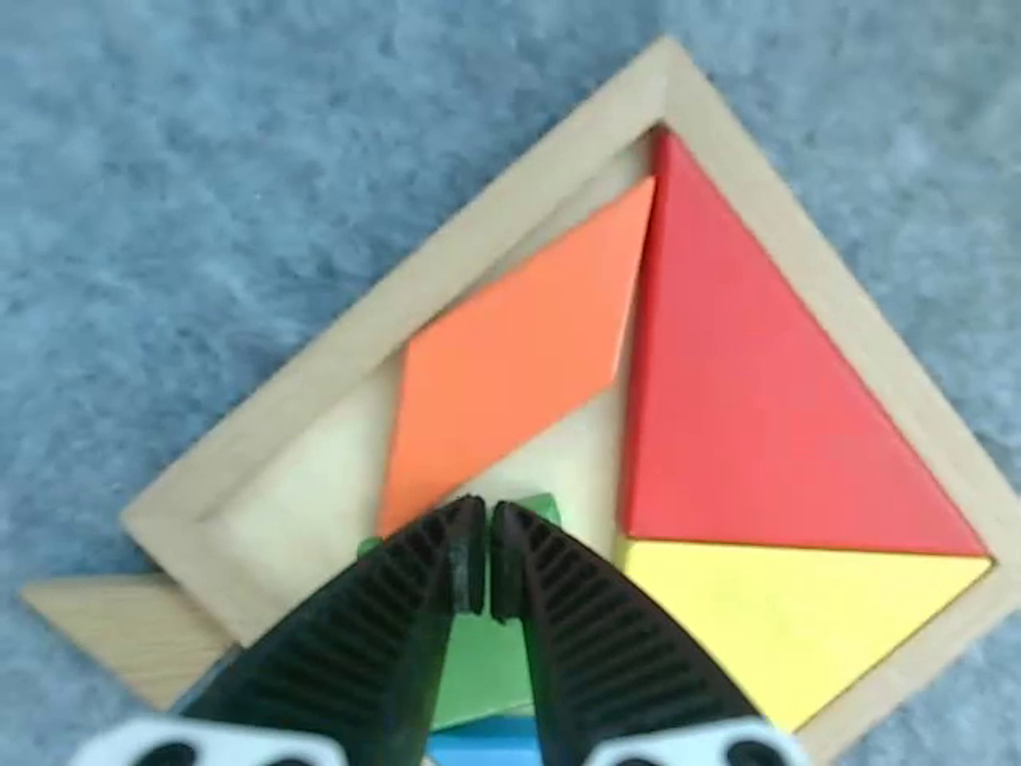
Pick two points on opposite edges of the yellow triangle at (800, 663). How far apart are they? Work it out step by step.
Physical span ≈ 3.5 cm
Edge pixels: (797, 729), (807, 549)
Span in the image = √((807 − 797)² + (729 − 549)²) = 180 px
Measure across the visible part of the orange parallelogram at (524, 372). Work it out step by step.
Physical span ≈ 2.6 cm
Edge pixels: (472, 294), (556, 420)
Span in the image = √((556 − 472)² + (420 − 294)²) = 151 px
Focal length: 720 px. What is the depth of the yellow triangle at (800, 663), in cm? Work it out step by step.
Distance = focal length × physical span ÷ span in the image = 720 × 3.5 ÷ 180 = 14.0 cm
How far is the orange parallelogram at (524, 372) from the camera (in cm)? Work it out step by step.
Distance = focal length × physical span ÷ span in the image = 720 × 2.6 ÷ 151 = 12.4 cm
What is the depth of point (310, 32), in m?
0.123
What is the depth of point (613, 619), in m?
0.095
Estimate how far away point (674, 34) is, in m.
0.126
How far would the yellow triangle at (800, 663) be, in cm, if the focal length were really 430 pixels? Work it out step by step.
Distance = focal length × physical span ÷ span in the image = 430 × 3.5 ÷ 180 = 8.4 cm
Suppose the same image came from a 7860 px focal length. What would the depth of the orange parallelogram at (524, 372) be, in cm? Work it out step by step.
Distance = focal length × physical span ÷ span in the image = 7860 × 2.6 ÷ 151 = 135.3 cm
